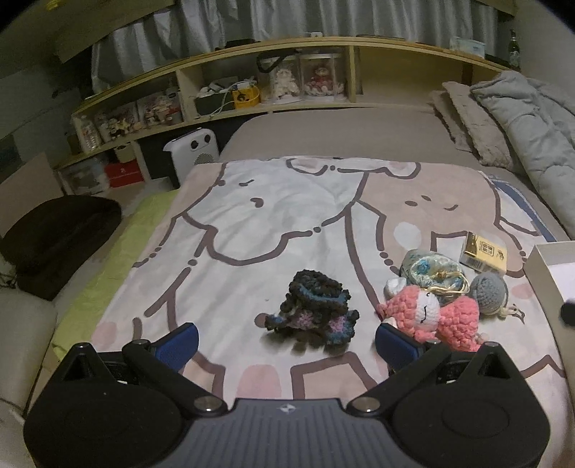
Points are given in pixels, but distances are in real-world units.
the spot at (65, 281) to the spot at (147, 163) straight line: 28.7 inches
the spot at (114, 101) to the spot at (475, 261) straight line: 64.6 inches
the spot at (318, 227) to the spot at (101, 189) straight line: 56.9 inches
closer to viewer the spot at (65, 281) vs the spot at (321, 96): The spot at (65, 281)
the spot at (101, 189) distance to camera: 48.8 inches
camera depth of the spot at (114, 101): 40.2 inches
the spot at (318, 227) camera range: 16.0 inches
lens-to-spot at (147, 163) distance: 45.3 inches
